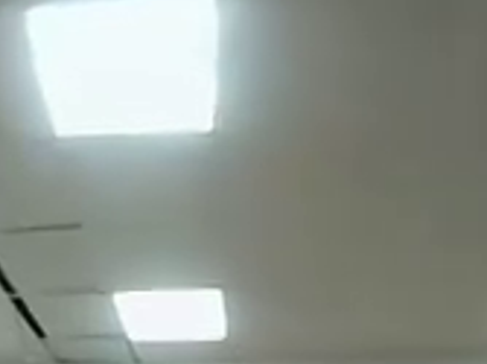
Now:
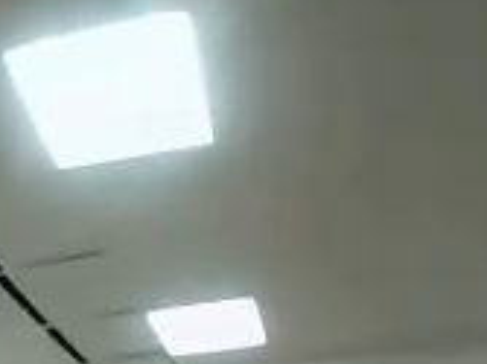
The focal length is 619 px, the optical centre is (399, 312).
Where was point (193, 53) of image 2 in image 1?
[214, 39]
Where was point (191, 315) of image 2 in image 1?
[156, 302]
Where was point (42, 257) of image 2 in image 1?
[22, 224]
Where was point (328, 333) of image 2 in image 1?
[287, 335]
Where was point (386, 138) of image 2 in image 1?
[376, 147]
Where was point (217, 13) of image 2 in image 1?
[238, 2]
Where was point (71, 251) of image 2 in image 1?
[52, 222]
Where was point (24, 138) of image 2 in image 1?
[29, 100]
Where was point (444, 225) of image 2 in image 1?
[416, 239]
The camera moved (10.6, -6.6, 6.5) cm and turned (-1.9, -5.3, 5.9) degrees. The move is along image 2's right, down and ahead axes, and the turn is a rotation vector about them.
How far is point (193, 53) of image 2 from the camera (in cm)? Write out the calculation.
Match in image 1: (214, 39)
Lens distortion: too large to triangulate
Depth by eye ≈ 163.6 cm
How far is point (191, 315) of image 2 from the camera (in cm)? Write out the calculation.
Match in image 1: (156, 302)
Lens distortion: too large to triangulate
Depth by eye ≈ 315.7 cm
